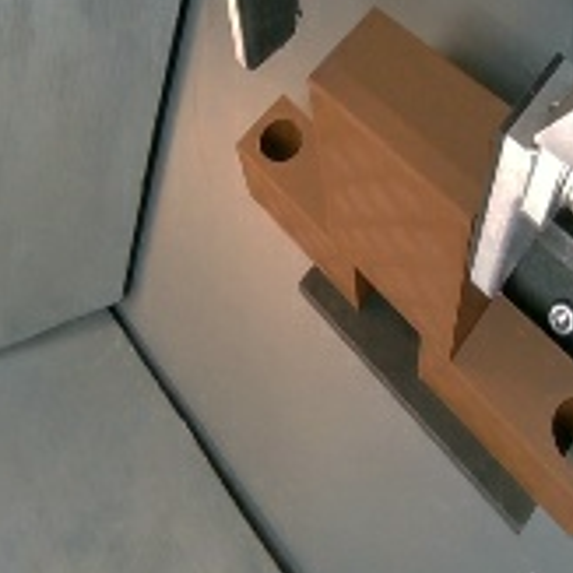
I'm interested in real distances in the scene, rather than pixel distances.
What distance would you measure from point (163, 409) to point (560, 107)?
33.2 centimetres

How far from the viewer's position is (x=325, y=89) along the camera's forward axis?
15.7 centimetres

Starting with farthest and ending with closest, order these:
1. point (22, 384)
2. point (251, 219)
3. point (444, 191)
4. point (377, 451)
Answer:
1. point (22, 384)
2. point (251, 219)
3. point (377, 451)
4. point (444, 191)

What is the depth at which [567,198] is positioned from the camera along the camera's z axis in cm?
10.5

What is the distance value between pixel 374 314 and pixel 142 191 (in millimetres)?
207

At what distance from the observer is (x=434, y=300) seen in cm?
17.4

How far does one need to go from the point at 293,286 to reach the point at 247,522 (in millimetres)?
130

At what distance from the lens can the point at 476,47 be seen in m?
0.22

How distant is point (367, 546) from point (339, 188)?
17.6 cm

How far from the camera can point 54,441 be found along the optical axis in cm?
39.9

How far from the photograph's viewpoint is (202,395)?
37.4 cm

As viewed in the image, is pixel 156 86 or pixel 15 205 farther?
pixel 15 205

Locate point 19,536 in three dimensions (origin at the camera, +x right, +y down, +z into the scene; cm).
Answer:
(-17.4, 12.3, 38.2)

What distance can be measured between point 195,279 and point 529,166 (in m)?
0.28

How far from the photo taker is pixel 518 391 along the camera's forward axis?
0.18m

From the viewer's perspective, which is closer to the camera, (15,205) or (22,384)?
(15,205)

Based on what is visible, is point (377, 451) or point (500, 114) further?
point (377, 451)

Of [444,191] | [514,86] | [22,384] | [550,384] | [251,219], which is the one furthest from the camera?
[22,384]

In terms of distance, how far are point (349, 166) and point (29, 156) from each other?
26.6 centimetres

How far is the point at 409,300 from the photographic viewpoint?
0.620ft

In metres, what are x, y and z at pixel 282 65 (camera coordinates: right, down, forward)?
(-0.001, -0.087, 0.285)

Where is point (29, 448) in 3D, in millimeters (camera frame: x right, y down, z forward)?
(-177, 84, 402)

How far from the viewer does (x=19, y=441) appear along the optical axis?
0.41 m
